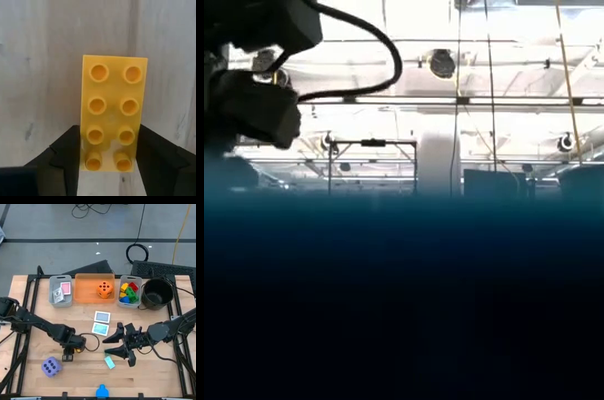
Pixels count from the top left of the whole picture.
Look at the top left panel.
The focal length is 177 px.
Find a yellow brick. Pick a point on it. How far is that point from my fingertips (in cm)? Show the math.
Where the fingertips would meet: pixel (107, 130), depth: about 11.0 cm
Yellow brick: pixel (112, 120), depth: about 8.9 cm
Ahead = object depth - fingertip depth = 8.9 - 11.0 = -2.1 cm
Right of the fingertips: about 0.1 cm
Down from the fingertips: about -0.9 cm
Distance = sqrt(ahead^2 + right^2 + down^2) = sqrt((-2.1)^2 + 0.1^2 + (-0.9)^2) = 2.3 cm
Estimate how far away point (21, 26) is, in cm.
9.6
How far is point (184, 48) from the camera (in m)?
0.11
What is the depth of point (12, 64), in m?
0.10
